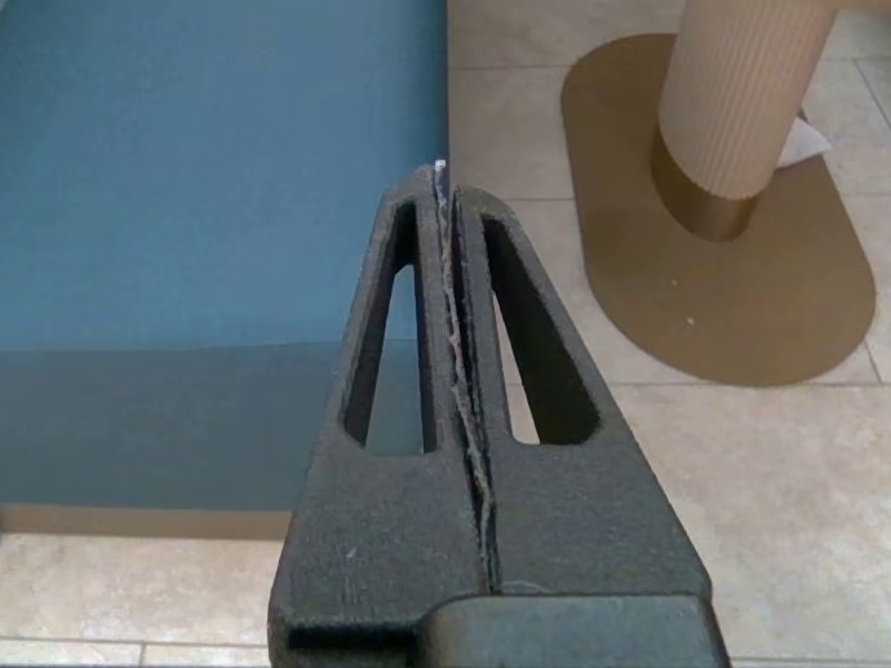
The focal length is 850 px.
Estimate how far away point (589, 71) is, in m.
1.410
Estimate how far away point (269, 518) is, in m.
0.872
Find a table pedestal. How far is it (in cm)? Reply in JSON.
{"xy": [725, 257], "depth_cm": 114.4}
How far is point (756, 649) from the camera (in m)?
0.847
